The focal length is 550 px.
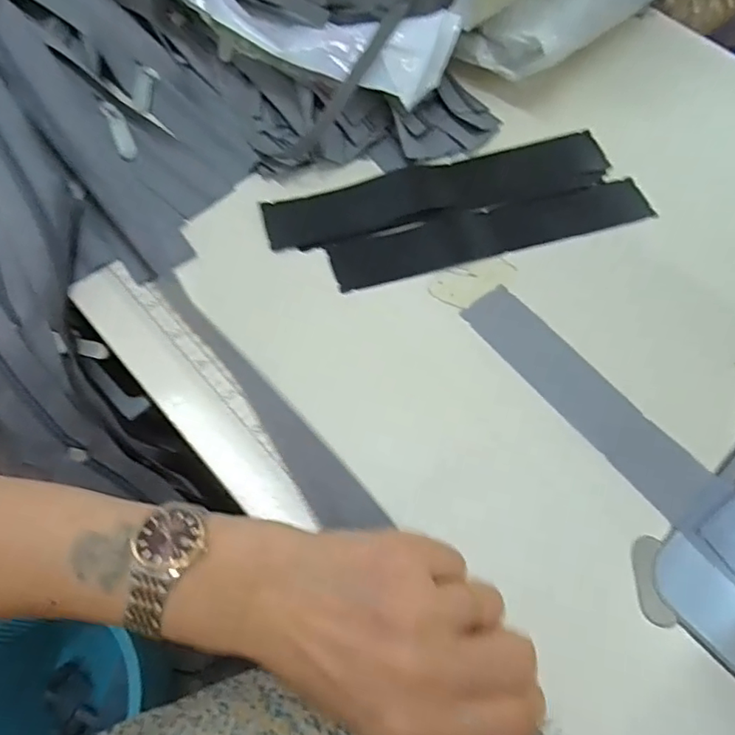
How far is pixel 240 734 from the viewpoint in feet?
1.29

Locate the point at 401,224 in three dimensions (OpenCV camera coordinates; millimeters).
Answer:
(23, -95, 366)

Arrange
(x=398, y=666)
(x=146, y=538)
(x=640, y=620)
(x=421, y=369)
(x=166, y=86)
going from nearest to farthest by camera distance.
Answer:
(x=398, y=666) → (x=146, y=538) → (x=640, y=620) → (x=421, y=369) → (x=166, y=86)

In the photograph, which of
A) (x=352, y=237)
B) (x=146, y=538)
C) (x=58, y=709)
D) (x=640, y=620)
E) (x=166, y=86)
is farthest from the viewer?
(x=58, y=709)

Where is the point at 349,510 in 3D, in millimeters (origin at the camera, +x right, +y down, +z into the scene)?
(-9, 68, 261)

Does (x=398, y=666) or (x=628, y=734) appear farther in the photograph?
(x=628, y=734)

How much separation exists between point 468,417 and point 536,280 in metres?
0.10

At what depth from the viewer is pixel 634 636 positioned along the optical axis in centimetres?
26.1

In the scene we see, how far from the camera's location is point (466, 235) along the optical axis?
0.37 metres

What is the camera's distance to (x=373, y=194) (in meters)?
0.37

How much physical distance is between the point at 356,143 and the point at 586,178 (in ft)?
0.53

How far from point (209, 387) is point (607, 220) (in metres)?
0.28

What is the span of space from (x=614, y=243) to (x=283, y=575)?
0.971ft

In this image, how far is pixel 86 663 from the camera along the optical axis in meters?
0.85

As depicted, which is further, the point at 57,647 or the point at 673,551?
the point at 57,647

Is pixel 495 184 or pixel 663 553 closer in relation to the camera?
pixel 663 553

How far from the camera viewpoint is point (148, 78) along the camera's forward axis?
0.40 m

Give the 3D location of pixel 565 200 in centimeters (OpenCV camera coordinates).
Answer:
(13.6, -11.5, 37.9)

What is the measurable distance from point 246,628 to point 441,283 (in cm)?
22.3

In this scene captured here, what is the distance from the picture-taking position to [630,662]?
0.26 metres

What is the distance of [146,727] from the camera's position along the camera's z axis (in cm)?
44.1

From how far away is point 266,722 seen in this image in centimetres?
39.5

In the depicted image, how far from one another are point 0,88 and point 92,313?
0.15 metres
